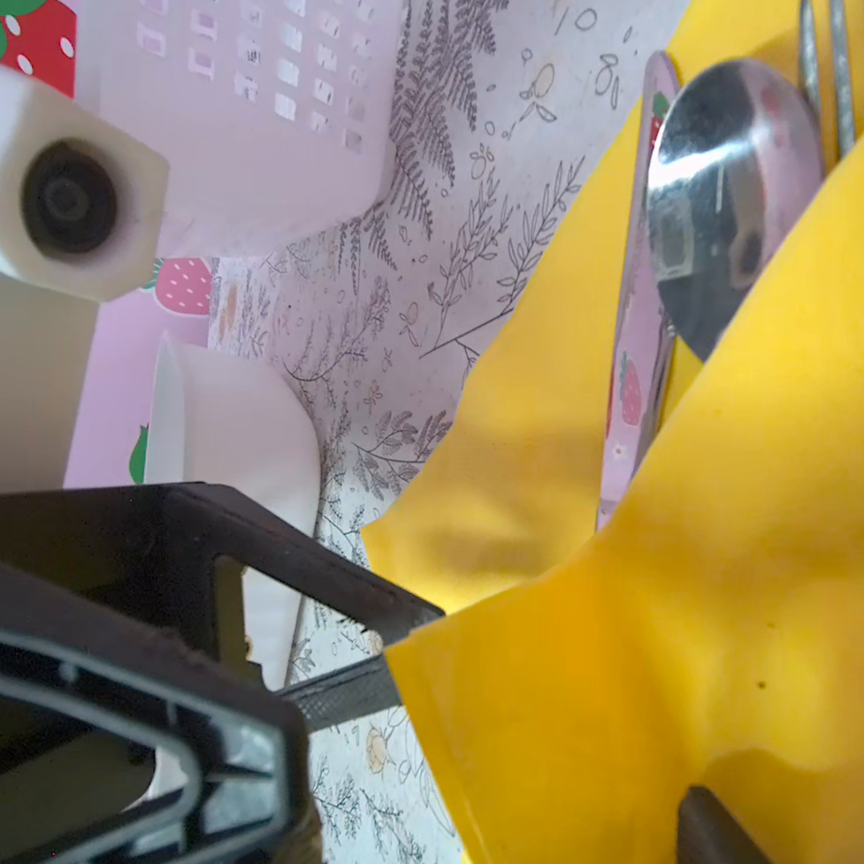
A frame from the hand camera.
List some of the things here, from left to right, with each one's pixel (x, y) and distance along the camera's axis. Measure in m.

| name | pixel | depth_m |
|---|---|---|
| knife with pink handle | [644, 342] | 0.130 |
| metal spoon | [737, 158] | 0.097 |

